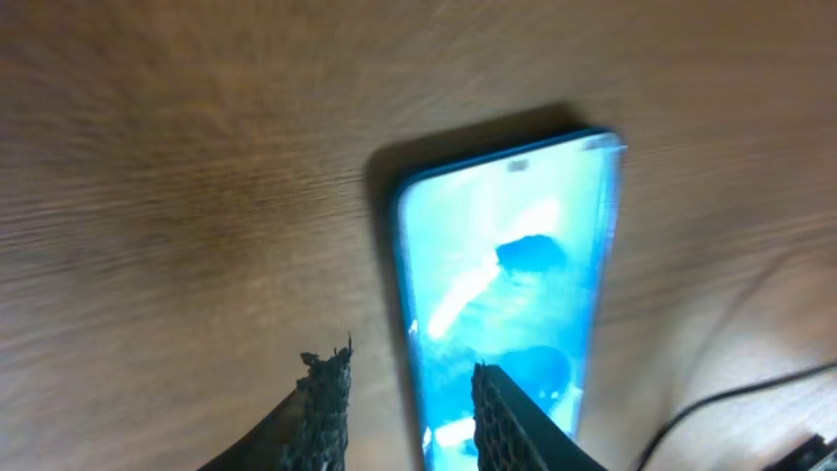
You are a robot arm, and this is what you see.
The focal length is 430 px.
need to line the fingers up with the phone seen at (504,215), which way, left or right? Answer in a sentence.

To grasp the phone seen at (504,215), the jaws have to slide right.

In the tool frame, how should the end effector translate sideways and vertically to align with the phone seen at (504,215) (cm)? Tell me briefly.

Go 2.6 cm to the right and 2.3 cm up.

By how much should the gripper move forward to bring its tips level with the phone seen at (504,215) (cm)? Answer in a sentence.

Along the gripper's pointing direction, the phone seen at (504,215) lies ahead of the fingertips by 4.4 cm.

